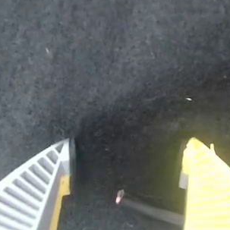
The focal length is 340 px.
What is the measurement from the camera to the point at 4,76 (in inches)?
4.48

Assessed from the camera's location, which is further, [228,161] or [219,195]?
[228,161]

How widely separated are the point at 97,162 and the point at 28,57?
4.3cm

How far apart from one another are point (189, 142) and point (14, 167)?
6.1 cm

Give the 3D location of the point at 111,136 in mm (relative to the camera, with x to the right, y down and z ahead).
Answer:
(-1, 8, 119)

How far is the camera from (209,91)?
115mm

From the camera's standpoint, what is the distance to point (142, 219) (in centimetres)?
12.7

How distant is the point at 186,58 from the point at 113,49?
2.4 centimetres

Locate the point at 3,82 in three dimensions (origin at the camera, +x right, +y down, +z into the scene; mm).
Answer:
(-37, -11, 114)

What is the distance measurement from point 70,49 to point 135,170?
1.86 inches

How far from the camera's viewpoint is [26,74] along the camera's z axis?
114 mm

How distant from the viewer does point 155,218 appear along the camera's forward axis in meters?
0.127

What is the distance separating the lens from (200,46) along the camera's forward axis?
111 millimetres

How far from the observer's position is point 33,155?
0.396ft

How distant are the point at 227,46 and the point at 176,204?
58 millimetres

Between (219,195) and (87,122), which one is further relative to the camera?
(87,122)

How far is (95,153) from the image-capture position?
0.121 metres

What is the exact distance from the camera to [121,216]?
0.417ft

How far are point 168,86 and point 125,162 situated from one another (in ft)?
0.100

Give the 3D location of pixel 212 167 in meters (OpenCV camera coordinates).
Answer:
(0.029, 0.015, 0.104)

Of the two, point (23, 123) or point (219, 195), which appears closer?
point (219, 195)
